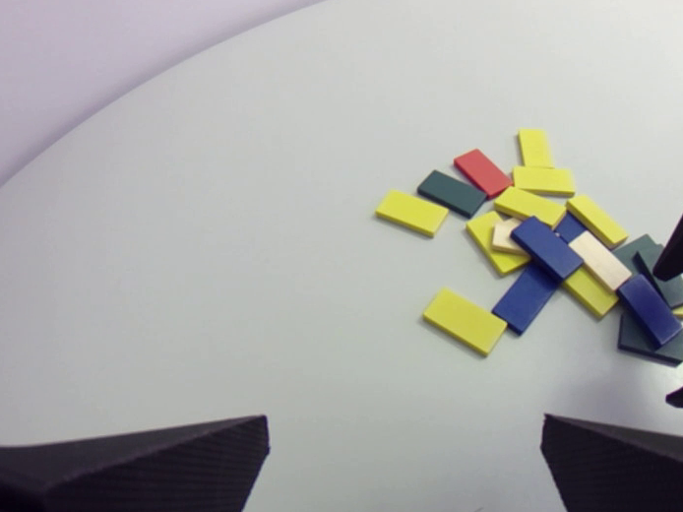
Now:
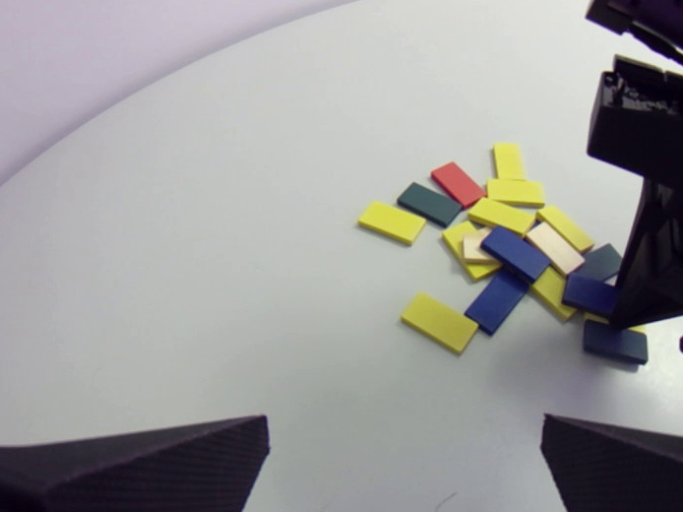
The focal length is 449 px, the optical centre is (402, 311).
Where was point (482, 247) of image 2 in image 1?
[511, 239]
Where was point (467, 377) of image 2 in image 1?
[495, 380]
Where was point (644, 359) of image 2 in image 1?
[680, 360]
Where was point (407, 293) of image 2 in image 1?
[430, 289]
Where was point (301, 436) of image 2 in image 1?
[317, 443]
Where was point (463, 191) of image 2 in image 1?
[488, 179]
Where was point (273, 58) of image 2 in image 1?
[285, 46]
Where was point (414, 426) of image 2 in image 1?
[438, 433]
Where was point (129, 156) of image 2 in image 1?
[137, 148]
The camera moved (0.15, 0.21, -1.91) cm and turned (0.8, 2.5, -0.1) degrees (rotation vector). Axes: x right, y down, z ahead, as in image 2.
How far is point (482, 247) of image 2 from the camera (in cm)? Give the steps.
Same point in image 1: (511, 239)
Lens distortion: small
Corrected for the turn = (511, 239) rotated by (-0.8, -2.5, 0.1) degrees = (490, 246)
Disparity in x = 490 − 482 = 8 px, too small to triangulate
Depth by eye ≈ 27.4 cm
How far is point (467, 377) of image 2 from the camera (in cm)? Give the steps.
Same point in image 1: (495, 380)
Lens distortion: small
Corrected for the turn = (495, 380) rotated by (-0.8, -2.5, 0.1) degrees = (475, 386)
Disparity in y = 386 − 377 = 9 px, too small to triangulate
Depth by eye ≈ 25.0 cm
